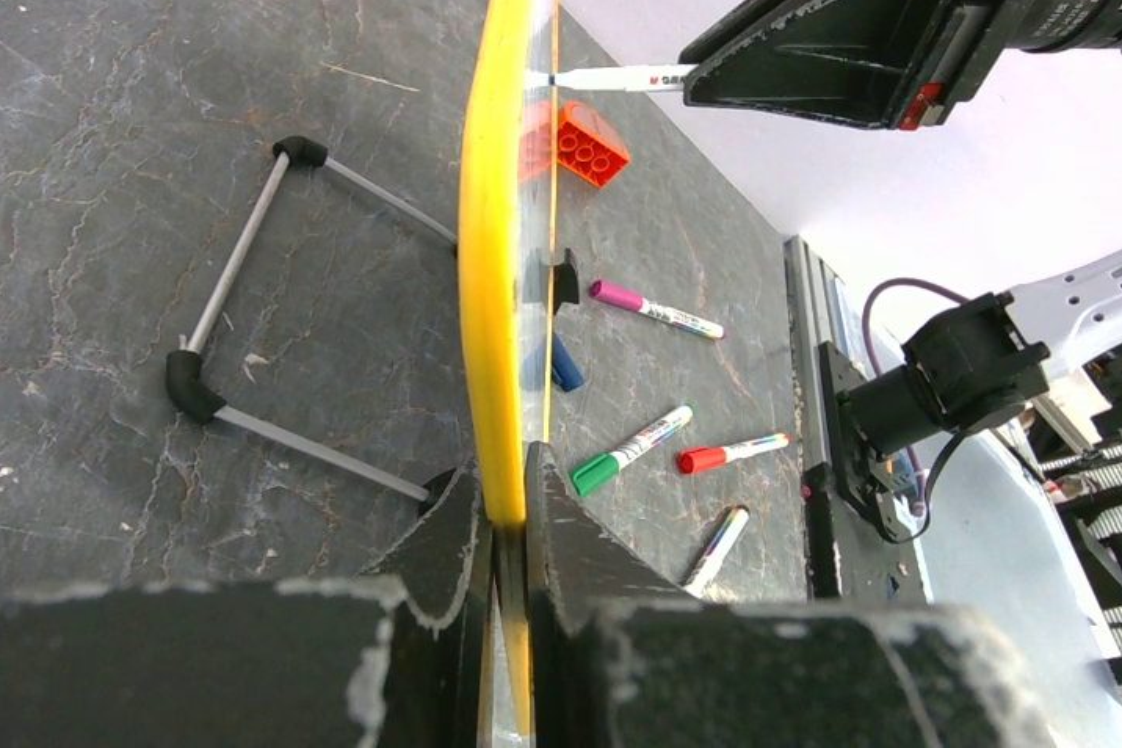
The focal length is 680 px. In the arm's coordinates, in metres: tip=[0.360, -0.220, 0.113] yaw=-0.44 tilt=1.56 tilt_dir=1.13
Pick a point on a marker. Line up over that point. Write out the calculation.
Marker: pixel (605, 464)
Going straight down, the gripper lands at: (322, 604)
Offset right in the image ~ 0.127 m
Offset up in the image ~ 0.095 m
Image right, in the arm's axes = (cos(yaw), sin(yaw)) = (cos(-0.44), sin(-0.44)) = (0.905, -0.426)
Image up, in the arm's axes = (-sin(yaw), cos(yaw)) = (0.426, 0.905)
Move = offset right * image right + offset up * image up = 0.127 * (0.905, -0.426) + 0.095 * (0.426, 0.905) = (0.155, 0.032) m
Goal = tip + move = (0.360, -0.220) + (0.155, 0.032) = (0.515, -0.188) m
Distance to move = sqrt(0.155**2 + 0.032**2) = 0.158 m
Lined up before the move (within 0.02 m)? 0.158 >= 0.02, so no
